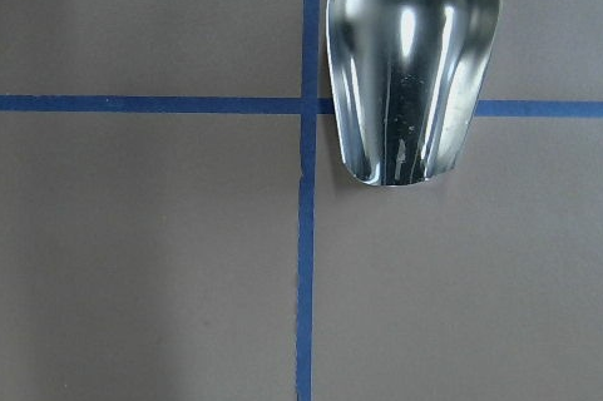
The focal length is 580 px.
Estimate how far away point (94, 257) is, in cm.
36.8
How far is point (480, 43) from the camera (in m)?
0.334
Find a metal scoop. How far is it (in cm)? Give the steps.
Location: (414, 5)
Endpoints: (329, 59), (488, 59)
Size in the image = 488 - 329 = 159 px
Physical size ≈ 9.2 cm
Distance = focal length × physical size / size in the image = 580 × 9.2 / 159 = 33.6 cm
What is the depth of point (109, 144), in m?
0.364
